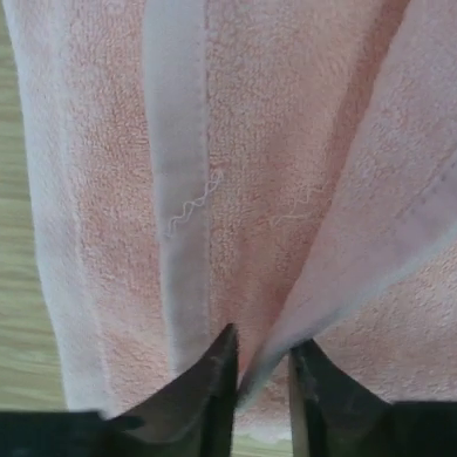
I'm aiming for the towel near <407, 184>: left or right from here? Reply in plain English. Going by the photo, right.
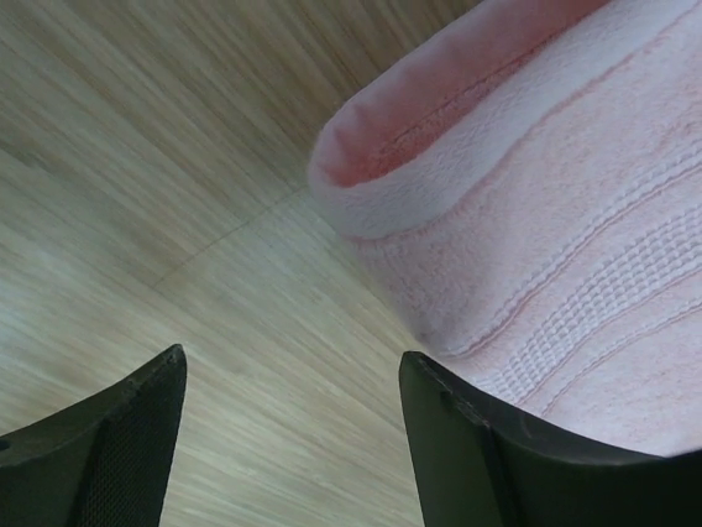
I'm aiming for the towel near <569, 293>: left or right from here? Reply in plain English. Going by the photo, right.
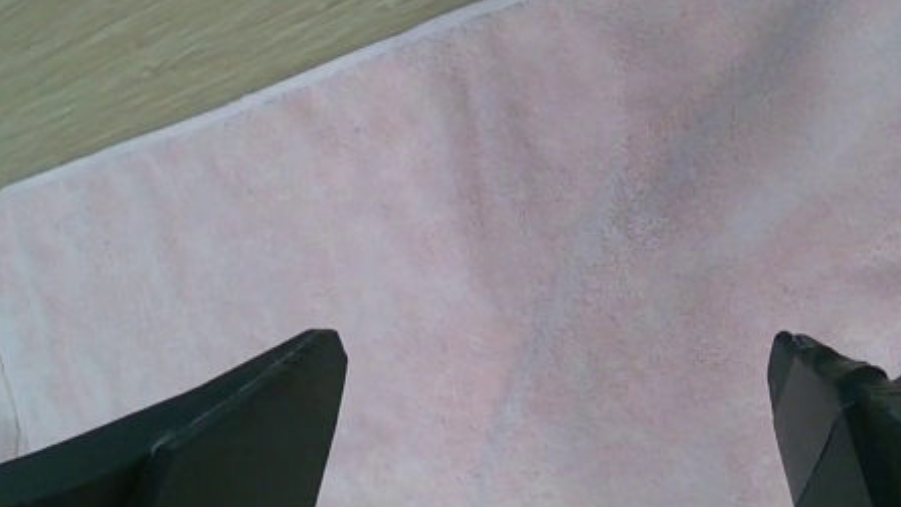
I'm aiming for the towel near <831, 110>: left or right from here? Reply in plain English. Going by the photo, right.
